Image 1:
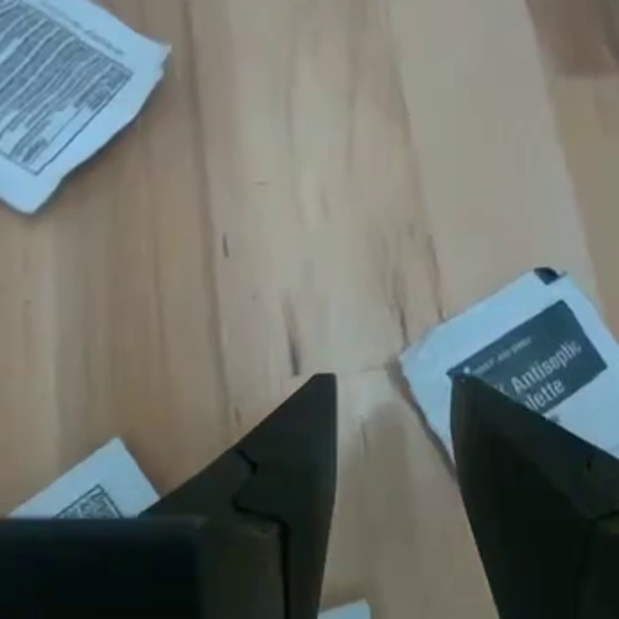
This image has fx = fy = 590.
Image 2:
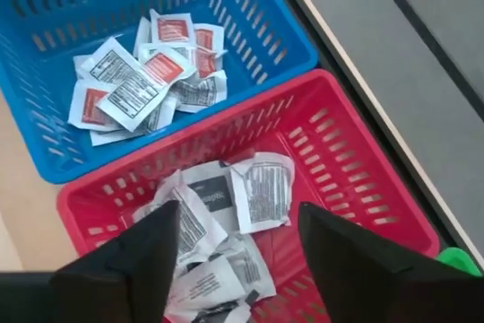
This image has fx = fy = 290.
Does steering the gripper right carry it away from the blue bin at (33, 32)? yes
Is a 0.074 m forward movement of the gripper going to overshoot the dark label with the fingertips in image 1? yes
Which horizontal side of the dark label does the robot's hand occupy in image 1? left
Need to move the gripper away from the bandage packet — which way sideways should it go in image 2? right
